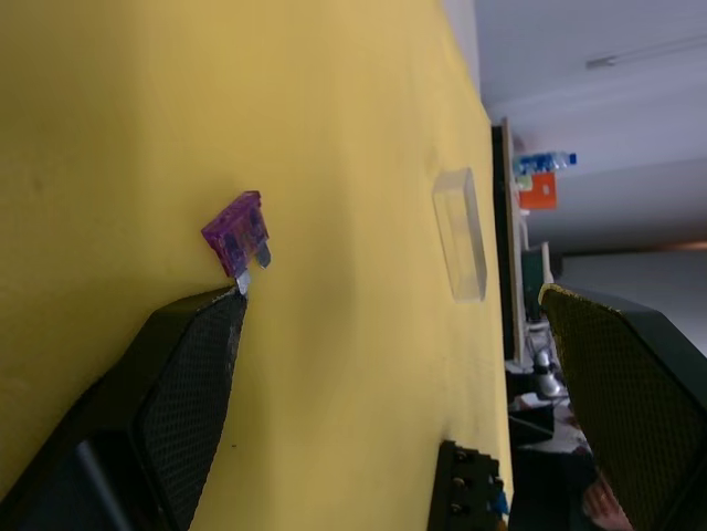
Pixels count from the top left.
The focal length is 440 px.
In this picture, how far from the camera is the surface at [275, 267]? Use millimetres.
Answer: 113 millimetres
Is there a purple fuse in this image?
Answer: yes
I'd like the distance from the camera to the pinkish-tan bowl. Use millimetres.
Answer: no pinkish-tan bowl in view
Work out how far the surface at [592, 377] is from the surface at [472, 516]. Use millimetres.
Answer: 174 millimetres
